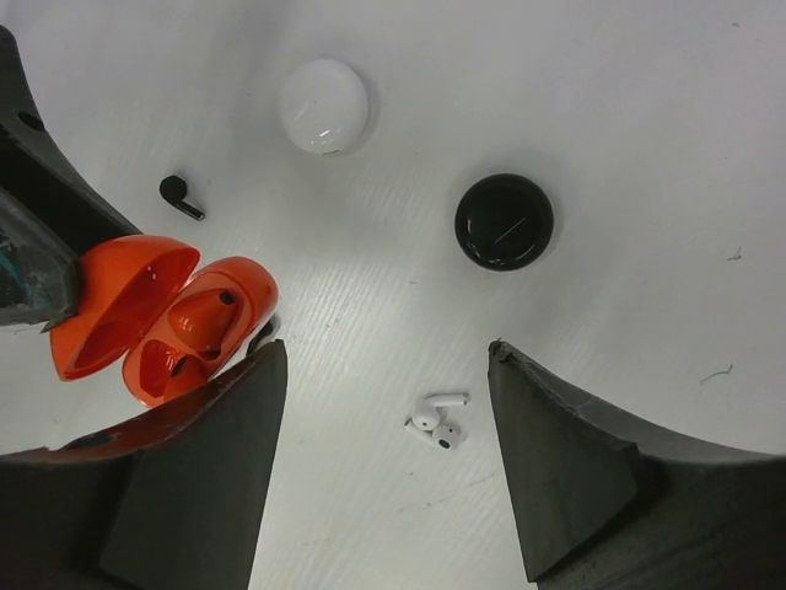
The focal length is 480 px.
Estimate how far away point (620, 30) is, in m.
0.23
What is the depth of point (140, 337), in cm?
12.0
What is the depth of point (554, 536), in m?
0.09
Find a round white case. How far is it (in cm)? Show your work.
Location: (323, 107)
Opposite edges: (324, 58), (324, 154)
Apparent span = 154 - 58 = 96 px
Actual span: about 5.0 cm
Distance = focal length * actual span / apparent span = 480 * 5.0 / 96 = 25.0 cm
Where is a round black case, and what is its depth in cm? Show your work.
Location: (504, 220)
Opposite edges: (455, 222), (553, 222)
Apparent span = 553 - 455 = 98 px
Actual span: about 4.8 cm
Distance = focal length * actual span / apparent span = 480 * 4.8 / 98 = 23.5 cm
